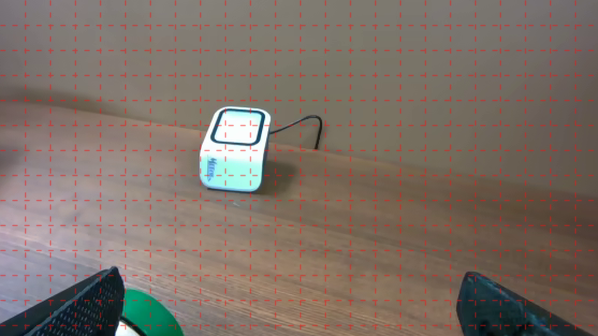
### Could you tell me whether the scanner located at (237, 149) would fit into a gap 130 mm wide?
Yep.

